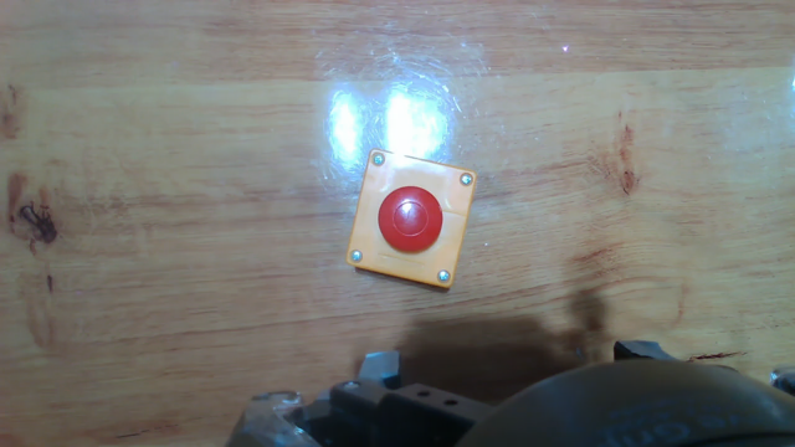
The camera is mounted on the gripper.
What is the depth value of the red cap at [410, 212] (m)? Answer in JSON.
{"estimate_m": 0.338}
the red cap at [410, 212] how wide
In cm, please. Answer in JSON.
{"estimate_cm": 3.8}
